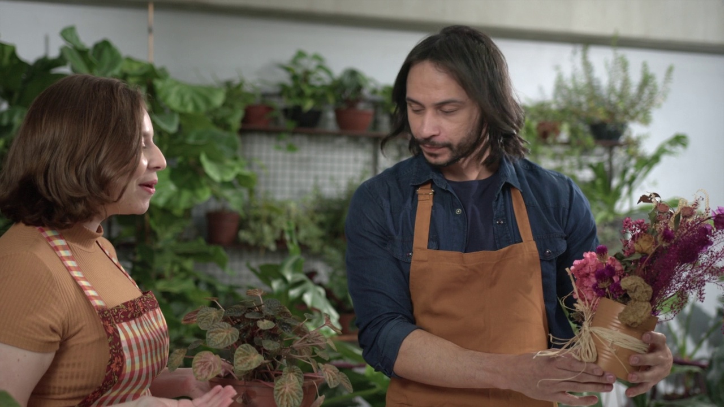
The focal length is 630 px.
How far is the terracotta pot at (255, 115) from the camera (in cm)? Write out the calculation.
Edge pixels: (242, 118), (271, 118)
True span ≈ 17.8 cm
Span in the image = 271 − 242 = 29 px
Distance from the camera = focal length × true span ÷ span in the image = 630 × 17.8 ÷ 29 = 386.7 cm
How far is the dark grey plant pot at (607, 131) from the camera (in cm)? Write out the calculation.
Edge pixels: (589, 126), (626, 128)
True span ≈ 25.8 cm
Span in the image = √((626 − 589)² + (128 − 126)²) = 37 px
Distance from the camera = focal length × true span ÷ span in the image = 630 × 25.8 ÷ 37 = 439.3 cm
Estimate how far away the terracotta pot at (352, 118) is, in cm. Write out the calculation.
Edge pixels: (335, 116), (373, 116)
True span ≈ 24.5 cm
Span in the image = 373 − 335 = 38 px
Distance from the camera = focal length × true span ÷ span in the image = 630 × 24.5 ÷ 38 = 406.2 cm
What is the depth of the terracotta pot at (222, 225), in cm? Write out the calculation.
Edge pixels: (222, 209), (222, 246)
True span ≈ 22.2 cm
Span in the image = 246 − 209 = 37 px
Distance from the camera = focal length × true span ÷ span in the image = 630 × 22.2 ÷ 37 = 378.0 cm
